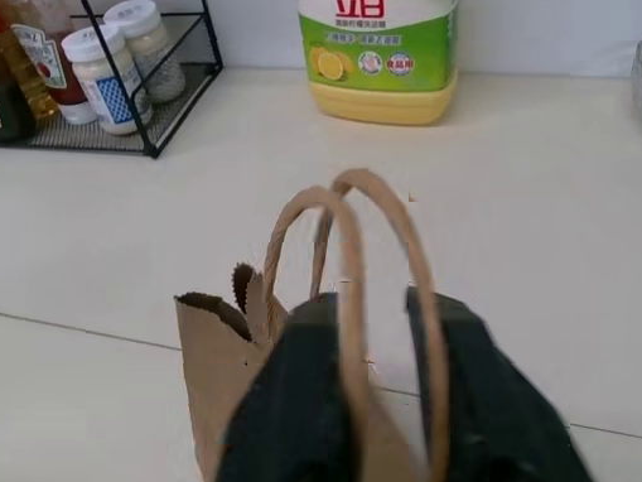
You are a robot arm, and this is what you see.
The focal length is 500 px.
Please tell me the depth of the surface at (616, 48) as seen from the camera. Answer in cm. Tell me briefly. Measured from the camera, the surface at (616, 48) is 49.3 centimeters away.
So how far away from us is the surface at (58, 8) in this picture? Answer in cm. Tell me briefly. Seen from the camera, the surface at (58, 8) lies at a depth of 49.4 centimeters.
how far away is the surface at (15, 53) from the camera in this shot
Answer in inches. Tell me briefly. The z-distance from the camera to the surface at (15, 53) is 21.1 inches.
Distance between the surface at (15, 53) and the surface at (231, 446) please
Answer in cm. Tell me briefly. Going straight from the surface at (15, 53) to the surface at (231, 446) covers 61.4 centimeters.
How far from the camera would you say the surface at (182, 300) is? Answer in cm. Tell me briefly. The camera is separated from the surface at (182, 300) by 18.9 centimeters.
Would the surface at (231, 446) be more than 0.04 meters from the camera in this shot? yes
